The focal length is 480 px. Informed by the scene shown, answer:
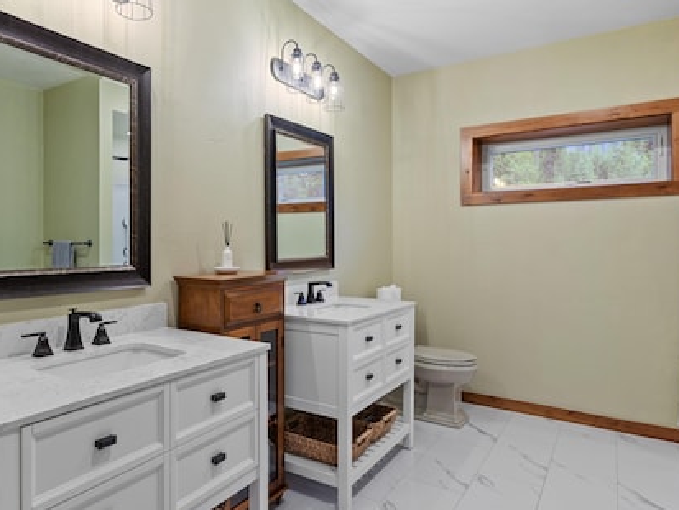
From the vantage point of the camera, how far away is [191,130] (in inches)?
81.3

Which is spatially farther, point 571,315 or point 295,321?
point 571,315

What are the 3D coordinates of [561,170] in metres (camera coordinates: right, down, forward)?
(1.55, -0.60, 3.65)

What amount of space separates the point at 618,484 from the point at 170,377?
8.00 ft

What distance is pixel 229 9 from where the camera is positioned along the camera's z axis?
227cm

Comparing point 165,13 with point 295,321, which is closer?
point 165,13

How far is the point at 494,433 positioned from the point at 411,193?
1.82 metres

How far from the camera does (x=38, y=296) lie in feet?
4.82

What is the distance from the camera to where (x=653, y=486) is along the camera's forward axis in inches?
104

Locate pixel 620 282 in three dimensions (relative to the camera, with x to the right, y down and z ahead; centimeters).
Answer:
(176, 17, 333)

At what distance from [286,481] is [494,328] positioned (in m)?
1.94

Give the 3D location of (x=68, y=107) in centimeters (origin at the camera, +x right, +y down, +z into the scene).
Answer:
(-94, -51, 156)

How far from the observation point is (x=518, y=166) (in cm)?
377

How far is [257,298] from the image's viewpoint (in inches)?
79.4

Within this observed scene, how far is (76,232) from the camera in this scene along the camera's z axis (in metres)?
1.58

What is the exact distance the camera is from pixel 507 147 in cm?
380

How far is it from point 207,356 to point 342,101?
2327mm

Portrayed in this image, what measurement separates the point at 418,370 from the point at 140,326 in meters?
2.04

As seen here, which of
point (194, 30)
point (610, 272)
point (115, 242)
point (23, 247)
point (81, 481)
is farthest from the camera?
point (610, 272)

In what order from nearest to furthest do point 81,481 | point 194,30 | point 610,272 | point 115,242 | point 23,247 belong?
point 81,481
point 23,247
point 115,242
point 194,30
point 610,272

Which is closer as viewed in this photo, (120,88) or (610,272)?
(120,88)

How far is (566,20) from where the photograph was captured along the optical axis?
10.4 ft

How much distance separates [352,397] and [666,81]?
274 cm
